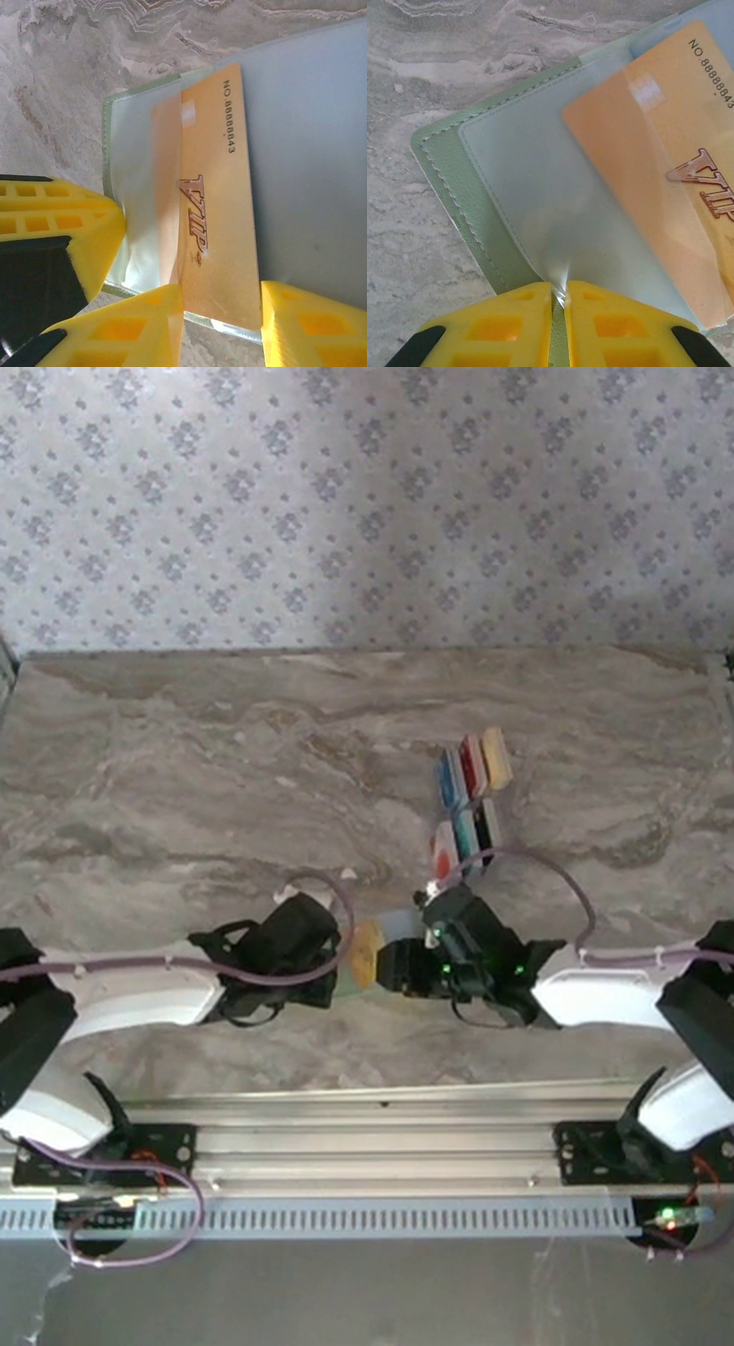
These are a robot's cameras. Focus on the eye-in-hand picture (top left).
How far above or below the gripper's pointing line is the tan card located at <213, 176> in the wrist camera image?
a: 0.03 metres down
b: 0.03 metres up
b

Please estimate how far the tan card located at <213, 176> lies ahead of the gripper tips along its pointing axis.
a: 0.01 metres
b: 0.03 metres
b

